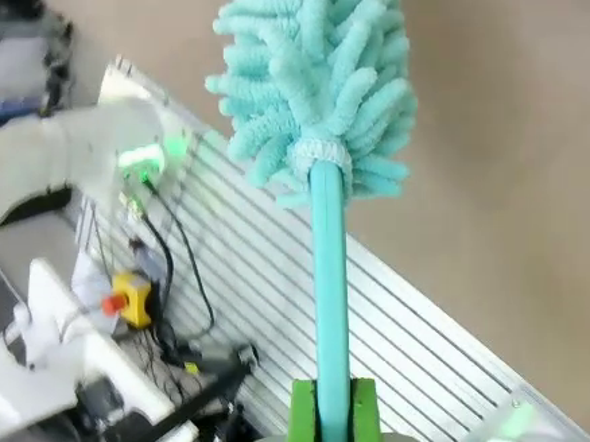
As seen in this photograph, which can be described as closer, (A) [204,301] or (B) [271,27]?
(B) [271,27]

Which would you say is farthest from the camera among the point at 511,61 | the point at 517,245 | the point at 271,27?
the point at 517,245

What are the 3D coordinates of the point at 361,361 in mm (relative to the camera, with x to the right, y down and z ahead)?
(95, 200, 667)

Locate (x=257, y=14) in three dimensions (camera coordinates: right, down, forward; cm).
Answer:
(-1.3, -7.1, 15.6)

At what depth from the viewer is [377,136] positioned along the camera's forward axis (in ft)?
0.489

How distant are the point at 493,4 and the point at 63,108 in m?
2.206

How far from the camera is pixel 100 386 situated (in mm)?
869

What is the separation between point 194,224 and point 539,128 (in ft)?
1.847

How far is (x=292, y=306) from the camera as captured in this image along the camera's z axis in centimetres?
70.7

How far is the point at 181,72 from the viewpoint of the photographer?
21.14 inches

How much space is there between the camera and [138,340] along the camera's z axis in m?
0.907

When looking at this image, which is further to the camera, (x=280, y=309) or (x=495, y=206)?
(x=280, y=309)

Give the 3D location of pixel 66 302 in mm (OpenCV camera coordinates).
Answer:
(-454, 154, 881)

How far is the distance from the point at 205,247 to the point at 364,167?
0.645 metres

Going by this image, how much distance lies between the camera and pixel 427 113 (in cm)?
39.9

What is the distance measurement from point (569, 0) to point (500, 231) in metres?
0.202

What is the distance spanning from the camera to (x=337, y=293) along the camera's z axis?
0.134m

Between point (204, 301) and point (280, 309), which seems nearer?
point (280, 309)

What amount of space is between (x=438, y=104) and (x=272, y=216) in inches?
13.64

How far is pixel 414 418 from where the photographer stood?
63.9 cm

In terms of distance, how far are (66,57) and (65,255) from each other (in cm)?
101.5

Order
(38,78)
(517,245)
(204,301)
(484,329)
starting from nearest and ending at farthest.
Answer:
(517,245), (484,329), (204,301), (38,78)

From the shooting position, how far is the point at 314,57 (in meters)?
0.142
